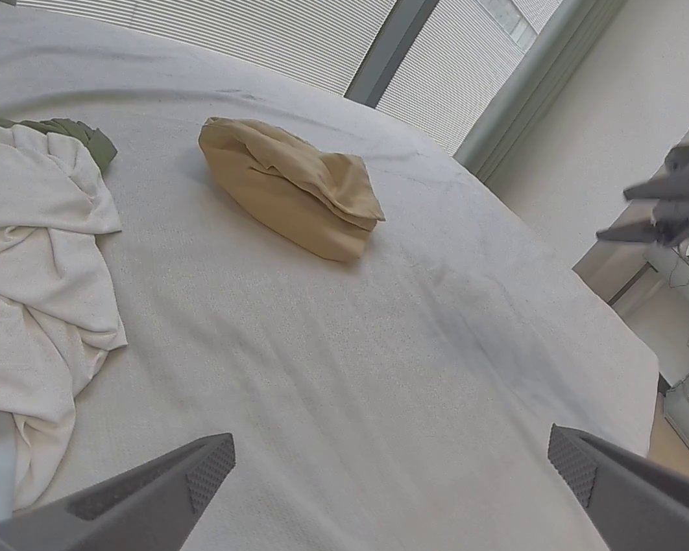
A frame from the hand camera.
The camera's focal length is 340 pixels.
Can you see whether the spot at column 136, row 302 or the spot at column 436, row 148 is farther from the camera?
The spot at column 436, row 148
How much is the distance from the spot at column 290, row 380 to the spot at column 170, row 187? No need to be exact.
250 mm
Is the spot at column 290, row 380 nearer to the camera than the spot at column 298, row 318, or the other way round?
The spot at column 290, row 380
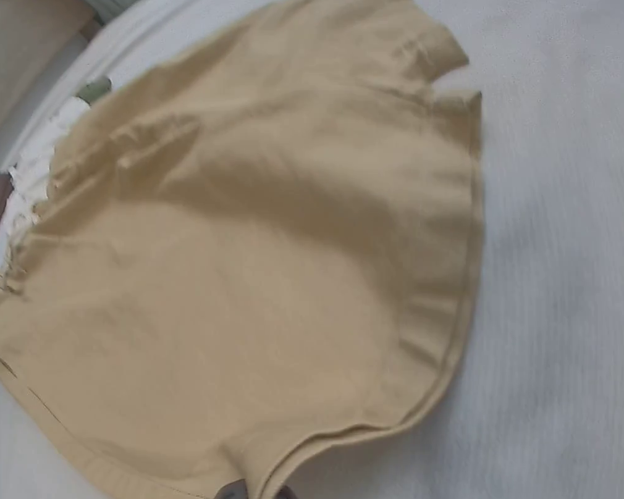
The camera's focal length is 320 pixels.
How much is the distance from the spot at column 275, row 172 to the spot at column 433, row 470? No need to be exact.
141 mm
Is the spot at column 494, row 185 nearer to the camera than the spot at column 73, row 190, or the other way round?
The spot at column 494, row 185
